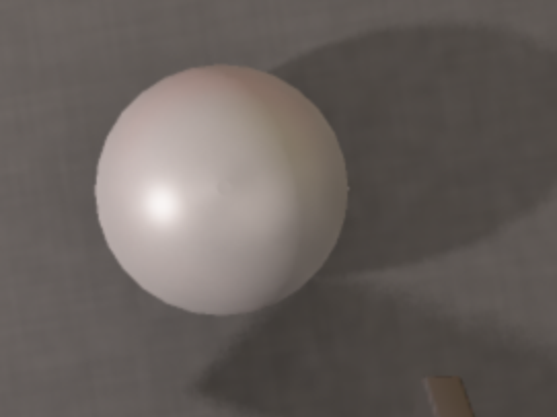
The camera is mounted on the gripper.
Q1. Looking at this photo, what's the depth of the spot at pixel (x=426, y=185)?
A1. 16.7 cm.

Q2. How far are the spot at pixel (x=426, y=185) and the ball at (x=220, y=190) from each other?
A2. 4.4 cm.

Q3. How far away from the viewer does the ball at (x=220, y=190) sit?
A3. 13.3 cm.

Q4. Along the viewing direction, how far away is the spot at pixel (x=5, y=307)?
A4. 16.3 cm.

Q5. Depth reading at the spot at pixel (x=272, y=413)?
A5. 16.6 cm.

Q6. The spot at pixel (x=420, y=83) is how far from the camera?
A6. 16.7 cm.

